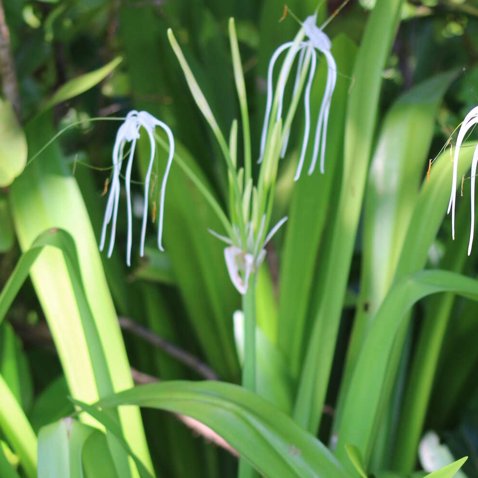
Any idea how far the narrow white petal at pixel (145, 195) is from the curled white tepal at pixel (302, 53)? [centimeters] Roughly is fine.
about 16 centimeters

real length of the curled white tepal at pixel (302, 53)? [centimeters] Roughly is fine.
about 12 centimeters

